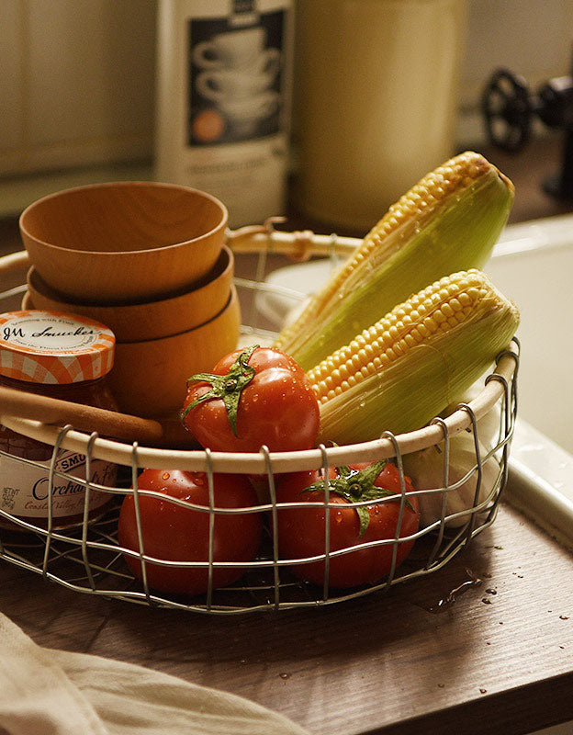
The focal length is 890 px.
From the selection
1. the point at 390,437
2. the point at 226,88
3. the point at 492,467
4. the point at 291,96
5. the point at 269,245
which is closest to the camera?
the point at 390,437

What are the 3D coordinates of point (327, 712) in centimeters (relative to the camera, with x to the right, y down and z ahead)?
(2, 18, 47)

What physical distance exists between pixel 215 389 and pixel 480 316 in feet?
0.57

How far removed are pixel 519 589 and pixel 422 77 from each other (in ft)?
2.42

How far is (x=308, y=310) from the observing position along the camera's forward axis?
0.69 metres

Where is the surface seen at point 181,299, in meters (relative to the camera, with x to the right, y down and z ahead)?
(-0.07, -0.04, 0.59)

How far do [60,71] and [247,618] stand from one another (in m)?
0.83

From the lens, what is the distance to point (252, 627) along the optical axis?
0.53 meters

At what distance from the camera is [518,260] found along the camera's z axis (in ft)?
3.57

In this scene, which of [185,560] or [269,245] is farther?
[269,245]

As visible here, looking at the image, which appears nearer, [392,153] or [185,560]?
[185,560]

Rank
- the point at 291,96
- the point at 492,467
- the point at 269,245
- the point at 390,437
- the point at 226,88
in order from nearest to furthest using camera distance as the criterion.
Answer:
1. the point at 390,437
2. the point at 492,467
3. the point at 269,245
4. the point at 226,88
5. the point at 291,96

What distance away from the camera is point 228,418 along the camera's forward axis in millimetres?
500

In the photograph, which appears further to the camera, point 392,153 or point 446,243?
point 392,153

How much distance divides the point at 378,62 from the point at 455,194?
0.52m

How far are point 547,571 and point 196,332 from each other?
282 mm

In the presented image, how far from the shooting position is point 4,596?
0.54m

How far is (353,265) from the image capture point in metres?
0.68

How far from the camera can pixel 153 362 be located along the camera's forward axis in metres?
0.59

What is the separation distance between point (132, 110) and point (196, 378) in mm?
772

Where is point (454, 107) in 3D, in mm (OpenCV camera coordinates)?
(222, -343, 1181)

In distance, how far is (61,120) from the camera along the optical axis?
115cm

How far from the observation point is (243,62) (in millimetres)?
1037
